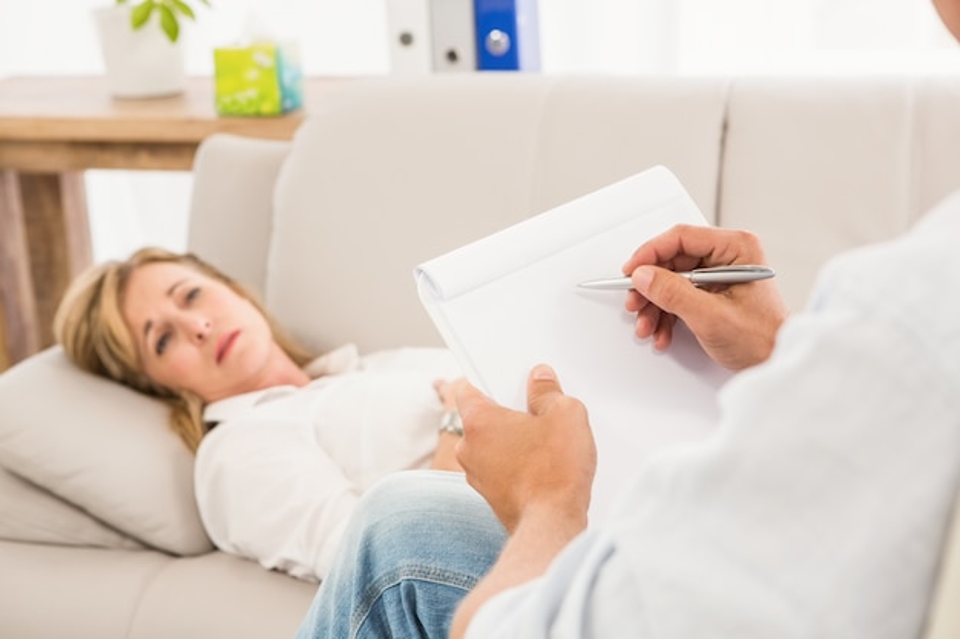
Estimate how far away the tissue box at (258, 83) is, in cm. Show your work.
Opposite edges: (214, 78), (302, 78)
Actual span ~ 16.2 cm
Span in the image = 302 - 214 = 88 px
Focal length ~ 1310 px
Depth = focal length * actual span / span in the image = 1310 * 16.2 / 88 = 241.2 cm
